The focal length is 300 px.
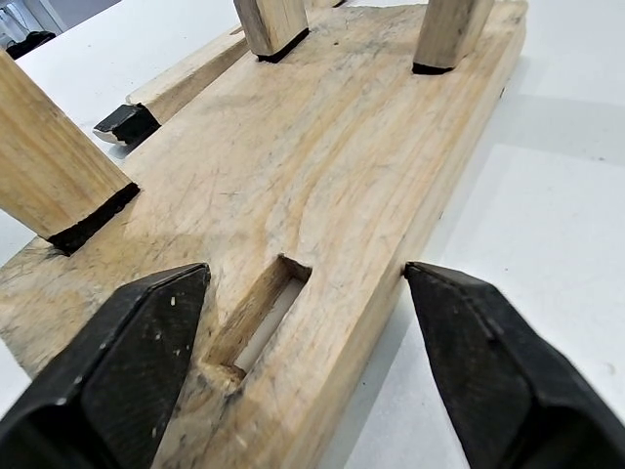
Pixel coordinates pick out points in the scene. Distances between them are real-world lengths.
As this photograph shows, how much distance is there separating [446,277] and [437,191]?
42 mm

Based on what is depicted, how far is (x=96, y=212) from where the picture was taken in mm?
123

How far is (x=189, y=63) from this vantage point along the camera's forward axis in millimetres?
222

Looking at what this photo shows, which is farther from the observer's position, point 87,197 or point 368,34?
point 368,34

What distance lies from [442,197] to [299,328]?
0.082m

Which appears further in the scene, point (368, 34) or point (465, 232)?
point (368, 34)

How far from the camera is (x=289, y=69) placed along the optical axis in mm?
164

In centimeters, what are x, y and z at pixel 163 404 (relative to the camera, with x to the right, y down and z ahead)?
(-3.4, 3.5, 7.0)

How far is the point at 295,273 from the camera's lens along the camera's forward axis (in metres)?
0.101

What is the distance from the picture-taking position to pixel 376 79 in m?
0.139

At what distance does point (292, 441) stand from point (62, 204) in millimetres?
118

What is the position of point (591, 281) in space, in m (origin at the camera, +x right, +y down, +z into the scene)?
(0.099, 0.010, 0.103)

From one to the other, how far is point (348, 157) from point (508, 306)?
0.076 metres

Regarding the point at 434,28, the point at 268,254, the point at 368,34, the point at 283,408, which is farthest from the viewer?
the point at 368,34

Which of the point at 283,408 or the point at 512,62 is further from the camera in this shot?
the point at 512,62

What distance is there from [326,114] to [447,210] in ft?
0.228

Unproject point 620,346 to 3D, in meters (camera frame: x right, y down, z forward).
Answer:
(0.098, 0.029, 0.091)

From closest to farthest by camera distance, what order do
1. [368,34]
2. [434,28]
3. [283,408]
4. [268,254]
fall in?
[283,408] → [268,254] → [434,28] → [368,34]

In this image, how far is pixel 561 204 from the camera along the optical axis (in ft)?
0.398

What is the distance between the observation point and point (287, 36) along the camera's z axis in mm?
173

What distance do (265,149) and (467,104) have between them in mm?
84

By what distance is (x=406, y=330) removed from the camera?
0.109 meters

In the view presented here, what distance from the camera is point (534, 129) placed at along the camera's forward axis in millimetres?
145
